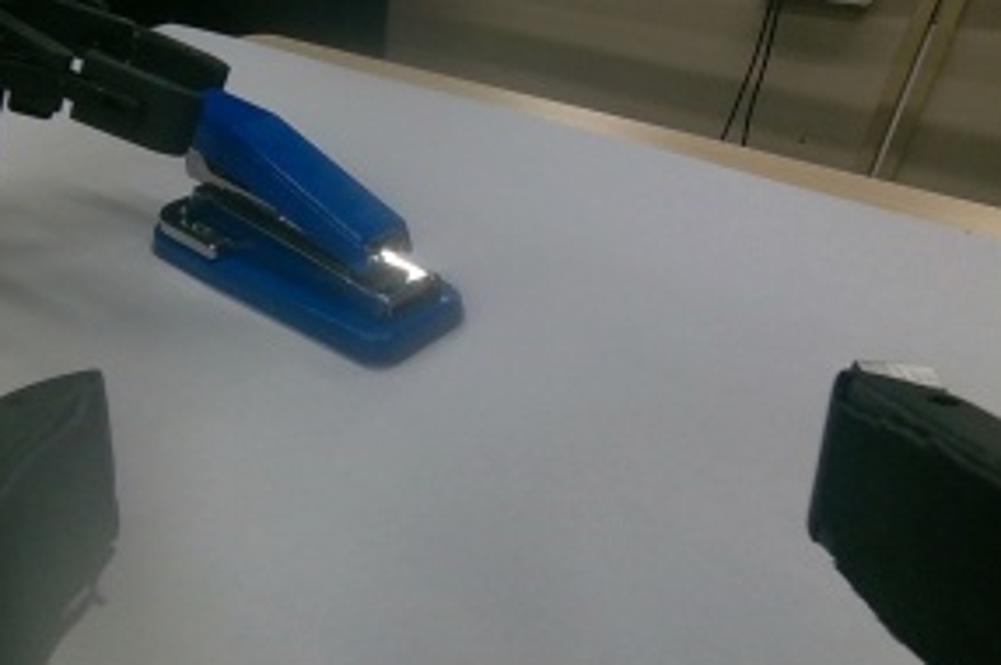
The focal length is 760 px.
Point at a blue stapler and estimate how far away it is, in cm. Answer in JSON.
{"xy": [281, 232], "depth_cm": 28.1}
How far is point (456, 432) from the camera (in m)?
0.23
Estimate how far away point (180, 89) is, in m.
0.25
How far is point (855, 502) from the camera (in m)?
0.08
